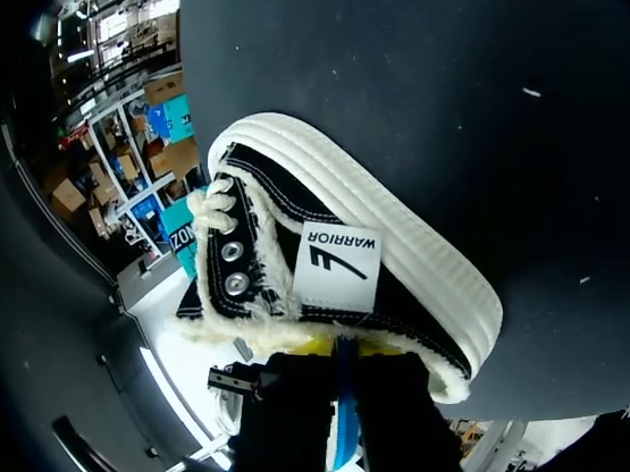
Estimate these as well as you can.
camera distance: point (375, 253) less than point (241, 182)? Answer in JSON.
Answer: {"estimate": true}
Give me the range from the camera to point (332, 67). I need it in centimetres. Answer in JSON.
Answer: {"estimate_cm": 10.1}
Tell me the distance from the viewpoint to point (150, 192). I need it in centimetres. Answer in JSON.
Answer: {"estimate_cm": 248.2}
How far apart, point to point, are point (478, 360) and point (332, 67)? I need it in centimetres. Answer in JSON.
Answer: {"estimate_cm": 16.7}
